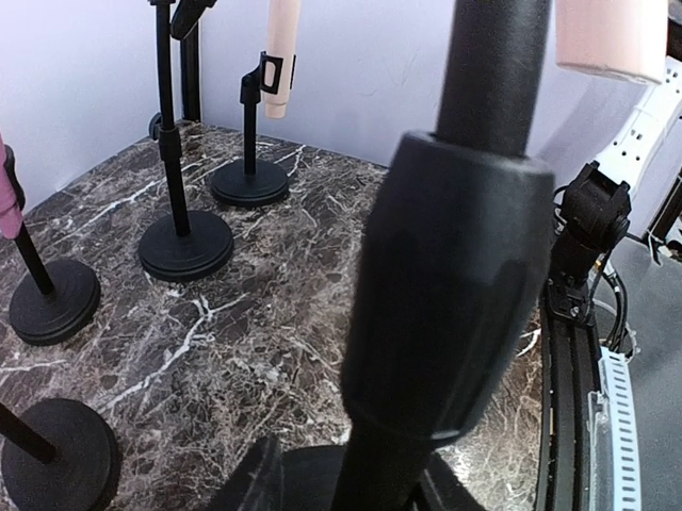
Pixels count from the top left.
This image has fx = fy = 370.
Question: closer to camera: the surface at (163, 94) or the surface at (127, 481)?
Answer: the surface at (127, 481)

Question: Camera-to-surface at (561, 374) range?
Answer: 12.3 inches

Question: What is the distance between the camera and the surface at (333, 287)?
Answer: 14.9 inches

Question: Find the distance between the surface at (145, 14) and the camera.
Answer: 20.3 inches

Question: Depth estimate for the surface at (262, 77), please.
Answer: 15.0 inches

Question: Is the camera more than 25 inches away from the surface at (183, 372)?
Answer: no

